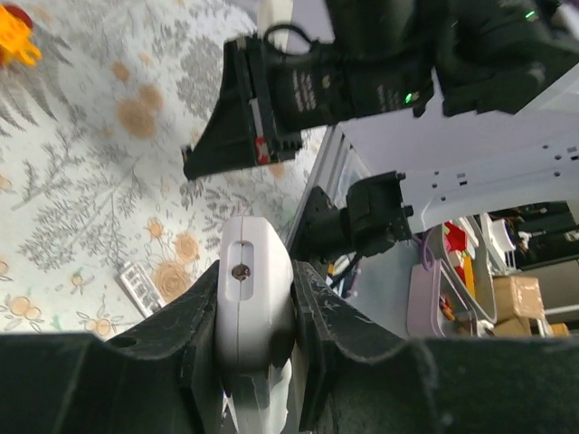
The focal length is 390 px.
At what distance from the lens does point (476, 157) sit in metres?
0.767

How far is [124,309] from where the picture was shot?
314mm

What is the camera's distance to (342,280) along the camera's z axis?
0.587m

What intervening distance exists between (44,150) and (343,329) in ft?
1.041

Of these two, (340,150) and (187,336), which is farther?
(340,150)

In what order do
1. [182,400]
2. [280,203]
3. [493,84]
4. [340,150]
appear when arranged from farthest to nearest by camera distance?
1. [340,150]
2. [280,203]
3. [493,84]
4. [182,400]

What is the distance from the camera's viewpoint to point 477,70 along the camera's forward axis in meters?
0.252

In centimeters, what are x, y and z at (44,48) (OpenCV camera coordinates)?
(-22.0, -15.2, 33.8)

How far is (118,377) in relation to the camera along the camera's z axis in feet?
0.137

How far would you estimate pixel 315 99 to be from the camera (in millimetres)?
290

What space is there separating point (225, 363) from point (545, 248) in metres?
4.859

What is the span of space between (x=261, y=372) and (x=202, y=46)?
52.1 cm

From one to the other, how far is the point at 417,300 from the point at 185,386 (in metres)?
0.734

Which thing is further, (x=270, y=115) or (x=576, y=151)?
(x=576, y=151)

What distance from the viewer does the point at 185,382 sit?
0.062m

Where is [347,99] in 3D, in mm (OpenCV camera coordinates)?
(42, -86, 288)

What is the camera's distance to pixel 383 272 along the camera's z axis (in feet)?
2.335

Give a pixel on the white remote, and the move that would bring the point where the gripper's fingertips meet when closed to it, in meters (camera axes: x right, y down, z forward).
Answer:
(248, 252), offset (-0.002, -0.010, -0.041)
